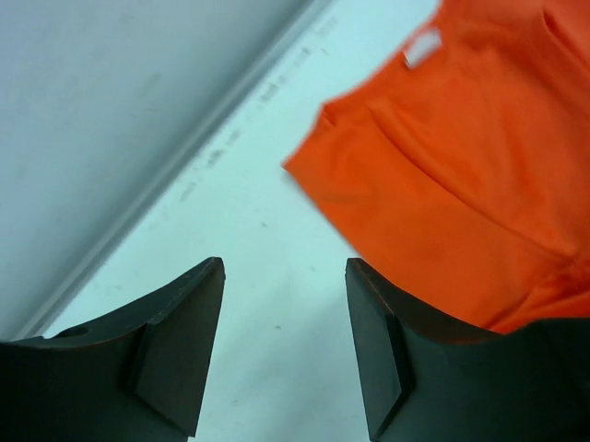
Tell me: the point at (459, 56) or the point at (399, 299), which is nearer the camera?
point at (399, 299)

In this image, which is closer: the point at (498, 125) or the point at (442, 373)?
point at (442, 373)

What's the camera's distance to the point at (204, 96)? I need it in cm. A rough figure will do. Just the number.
32

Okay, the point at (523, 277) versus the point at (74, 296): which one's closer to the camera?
point at (523, 277)

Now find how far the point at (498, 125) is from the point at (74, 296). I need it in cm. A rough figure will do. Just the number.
40

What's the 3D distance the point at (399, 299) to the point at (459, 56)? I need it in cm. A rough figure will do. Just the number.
22

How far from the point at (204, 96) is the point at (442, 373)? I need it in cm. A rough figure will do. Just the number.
32

